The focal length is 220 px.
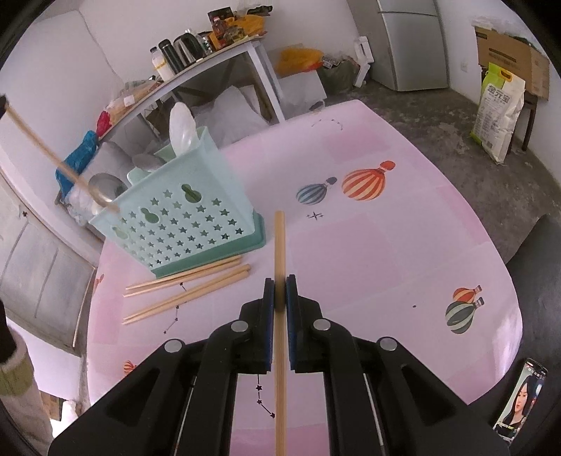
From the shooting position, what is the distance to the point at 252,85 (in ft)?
4.229

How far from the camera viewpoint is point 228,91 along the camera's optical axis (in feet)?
4.210

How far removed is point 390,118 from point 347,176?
129.6 centimetres

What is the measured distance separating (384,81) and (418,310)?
2.092 metres

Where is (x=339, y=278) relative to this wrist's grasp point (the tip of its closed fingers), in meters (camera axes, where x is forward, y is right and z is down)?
(0.074, 0.060, 0.010)

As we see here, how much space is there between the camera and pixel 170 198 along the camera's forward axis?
0.191 meters

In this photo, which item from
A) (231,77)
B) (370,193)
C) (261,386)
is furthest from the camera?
(231,77)

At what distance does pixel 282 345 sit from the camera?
117 mm

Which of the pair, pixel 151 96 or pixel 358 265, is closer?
pixel 358 265

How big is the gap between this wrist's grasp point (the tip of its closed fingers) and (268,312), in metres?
0.039

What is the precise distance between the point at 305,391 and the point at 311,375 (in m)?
0.016

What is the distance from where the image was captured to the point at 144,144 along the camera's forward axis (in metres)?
1.678

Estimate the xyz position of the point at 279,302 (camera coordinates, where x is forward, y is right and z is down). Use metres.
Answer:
(0.117, 0.001, 0.040)

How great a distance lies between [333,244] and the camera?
0.751ft

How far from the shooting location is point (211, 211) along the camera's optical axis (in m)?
0.214

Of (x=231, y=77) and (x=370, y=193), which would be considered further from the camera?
(x=231, y=77)

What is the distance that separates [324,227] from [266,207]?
0.310 ft

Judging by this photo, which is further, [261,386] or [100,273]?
[100,273]

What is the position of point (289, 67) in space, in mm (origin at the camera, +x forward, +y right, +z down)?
(1509, 100, -1452)

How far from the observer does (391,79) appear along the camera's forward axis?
1290 mm

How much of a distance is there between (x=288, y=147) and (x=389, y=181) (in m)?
0.207

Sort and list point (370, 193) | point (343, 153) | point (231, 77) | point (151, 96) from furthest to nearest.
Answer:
point (231, 77) > point (151, 96) > point (343, 153) > point (370, 193)

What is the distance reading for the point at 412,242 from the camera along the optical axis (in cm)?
19.4

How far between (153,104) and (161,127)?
0.799 ft

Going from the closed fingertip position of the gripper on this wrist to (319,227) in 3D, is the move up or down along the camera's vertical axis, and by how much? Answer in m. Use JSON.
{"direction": "up", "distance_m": 0.042}

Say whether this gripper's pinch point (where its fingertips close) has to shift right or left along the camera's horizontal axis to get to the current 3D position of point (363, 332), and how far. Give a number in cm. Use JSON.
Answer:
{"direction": "right", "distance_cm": 7.4}

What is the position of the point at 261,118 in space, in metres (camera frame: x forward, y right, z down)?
(1.440, -0.124, -0.841)
